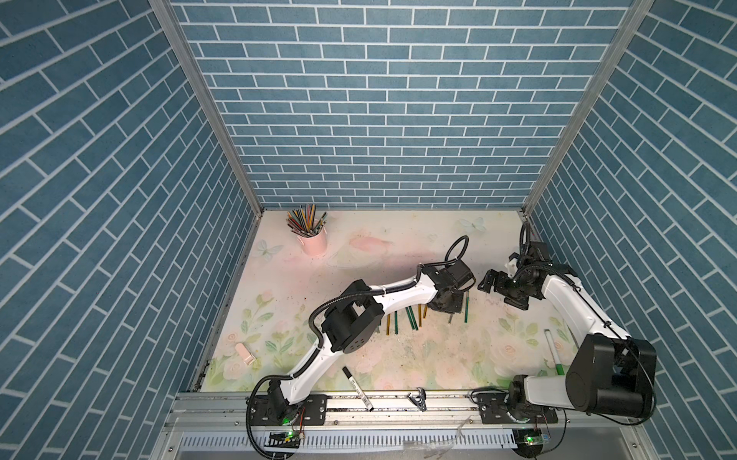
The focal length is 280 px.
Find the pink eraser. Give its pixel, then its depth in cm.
(247, 357), 81.5 cm
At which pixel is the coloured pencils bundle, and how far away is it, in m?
(301, 220), 1.000 m
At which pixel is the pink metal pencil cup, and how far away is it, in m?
(316, 245), 1.024 m
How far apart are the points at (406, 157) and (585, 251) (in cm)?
68.7
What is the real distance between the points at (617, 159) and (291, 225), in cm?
100.5
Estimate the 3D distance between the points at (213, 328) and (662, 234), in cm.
129.9
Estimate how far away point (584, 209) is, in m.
0.926
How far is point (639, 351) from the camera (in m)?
0.423
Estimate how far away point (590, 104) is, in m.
0.892
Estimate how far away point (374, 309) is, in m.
0.542
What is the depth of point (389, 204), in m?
1.269
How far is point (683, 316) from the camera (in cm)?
62.6
